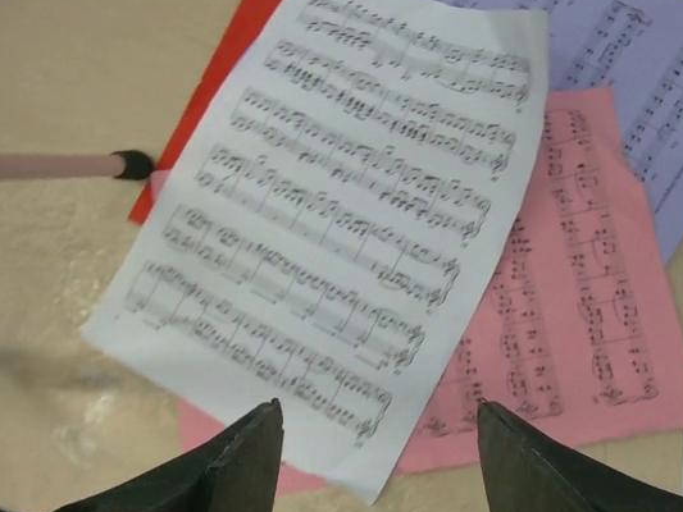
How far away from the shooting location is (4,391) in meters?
0.36

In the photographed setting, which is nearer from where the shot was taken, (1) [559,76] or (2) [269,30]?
(1) [559,76]

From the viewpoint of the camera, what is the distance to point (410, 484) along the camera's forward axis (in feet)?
1.01

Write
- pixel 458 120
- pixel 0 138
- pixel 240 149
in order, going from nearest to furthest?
pixel 458 120 < pixel 240 149 < pixel 0 138

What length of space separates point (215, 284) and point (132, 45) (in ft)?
0.60

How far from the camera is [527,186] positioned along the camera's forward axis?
319mm

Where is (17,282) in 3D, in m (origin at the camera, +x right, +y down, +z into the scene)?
(-0.208, 0.017, 0.373)

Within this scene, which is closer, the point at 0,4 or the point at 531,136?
the point at 531,136

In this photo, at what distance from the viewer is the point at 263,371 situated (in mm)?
333

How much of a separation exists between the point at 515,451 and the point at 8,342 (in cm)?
35.9

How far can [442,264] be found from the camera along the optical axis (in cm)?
32.9

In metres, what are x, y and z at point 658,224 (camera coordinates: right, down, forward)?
(0.187, -0.019, 0.313)

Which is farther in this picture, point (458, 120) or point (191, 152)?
point (191, 152)

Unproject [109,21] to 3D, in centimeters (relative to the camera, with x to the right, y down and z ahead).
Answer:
(-16.1, -16.4, 40.8)

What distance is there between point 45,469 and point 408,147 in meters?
0.29

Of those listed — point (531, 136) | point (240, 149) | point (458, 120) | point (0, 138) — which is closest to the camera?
point (531, 136)

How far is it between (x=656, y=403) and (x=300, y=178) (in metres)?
0.25

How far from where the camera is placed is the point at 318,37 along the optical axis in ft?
1.22

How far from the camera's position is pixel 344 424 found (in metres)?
0.32

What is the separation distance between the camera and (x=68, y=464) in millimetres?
341

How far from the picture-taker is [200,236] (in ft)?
1.17

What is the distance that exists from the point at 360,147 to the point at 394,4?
0.10 m

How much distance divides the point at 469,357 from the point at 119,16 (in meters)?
0.34
